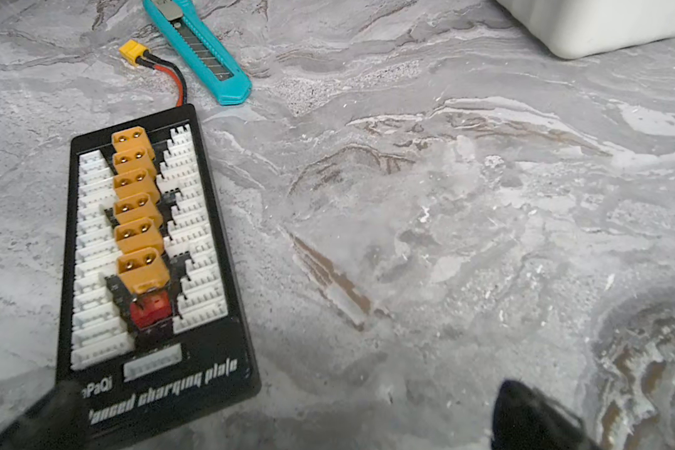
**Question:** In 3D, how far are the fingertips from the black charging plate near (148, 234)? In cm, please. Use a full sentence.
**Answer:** The black charging plate near (148, 234) lies roughly 9.9cm from the fingertips.

